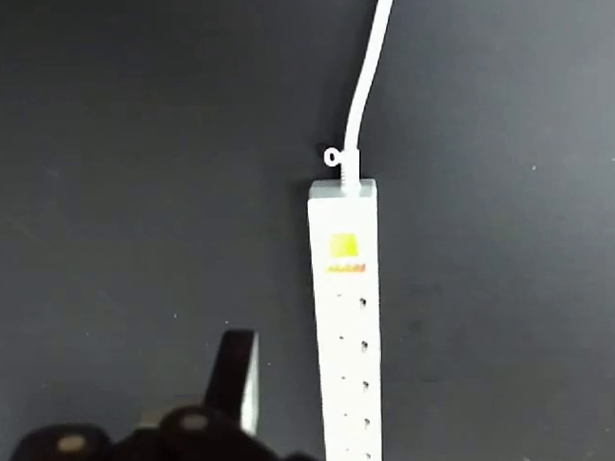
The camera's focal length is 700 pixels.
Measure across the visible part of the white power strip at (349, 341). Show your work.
Actual size ≈ 5.1 cm
Edge pixels: (318, 343), (379, 341)
Size in the image = √((379 − 318)² + (343 − 341)²) = 61 px
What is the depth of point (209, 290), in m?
0.60
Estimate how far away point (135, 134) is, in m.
0.53
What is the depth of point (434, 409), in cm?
64.1
